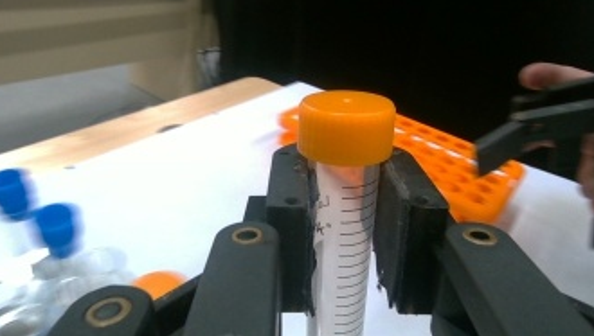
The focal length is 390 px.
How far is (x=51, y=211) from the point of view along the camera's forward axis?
6.13 inches

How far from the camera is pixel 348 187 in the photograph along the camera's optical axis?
96mm

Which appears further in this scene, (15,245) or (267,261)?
(15,245)

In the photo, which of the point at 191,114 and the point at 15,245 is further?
the point at 191,114

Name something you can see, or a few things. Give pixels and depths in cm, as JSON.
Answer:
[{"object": "graduated tube", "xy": [346, 252], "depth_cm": 10.5}]

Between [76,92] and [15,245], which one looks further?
[76,92]

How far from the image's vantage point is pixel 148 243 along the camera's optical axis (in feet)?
1.029

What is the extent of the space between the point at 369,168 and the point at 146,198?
0.310m

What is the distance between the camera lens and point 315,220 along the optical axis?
0.100 meters

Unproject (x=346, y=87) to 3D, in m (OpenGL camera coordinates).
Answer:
(0.168, 0.276, -1.334)

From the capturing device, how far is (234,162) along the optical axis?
0.433m

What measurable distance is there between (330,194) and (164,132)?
412mm

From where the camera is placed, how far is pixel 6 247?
11.49 inches

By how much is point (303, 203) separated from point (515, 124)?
0.221 metres

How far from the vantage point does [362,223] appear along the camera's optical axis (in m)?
0.102

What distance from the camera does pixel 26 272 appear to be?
0.188 metres

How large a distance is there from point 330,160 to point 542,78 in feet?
0.887

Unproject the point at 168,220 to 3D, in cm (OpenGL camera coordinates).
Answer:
(-11.2, -4.6, -34.1)
